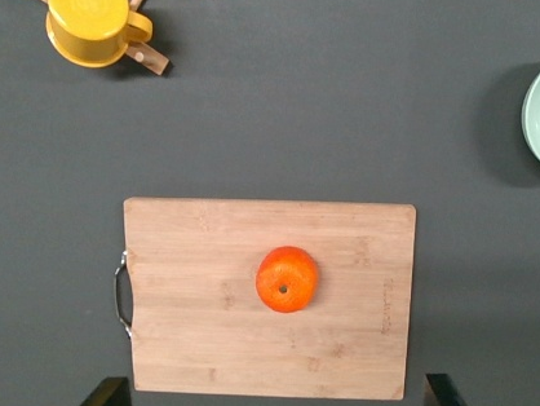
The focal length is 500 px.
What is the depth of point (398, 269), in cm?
57.3
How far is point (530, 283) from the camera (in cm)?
58.5
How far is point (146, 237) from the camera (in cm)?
57.6
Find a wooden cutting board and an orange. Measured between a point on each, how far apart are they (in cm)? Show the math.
Wooden cutting board: at (193, 331), depth ≈ 59.7 cm
Orange: at (288, 278), depth ≈ 52.0 cm
Difference in the image plane ≈ 13.8 cm
Depth difference = 59.7 - 52.0 = 7.7 cm
Distance = √(difference in the image plane² + depth difference²) = √(13.8² + 7.7²) = 15.8 cm
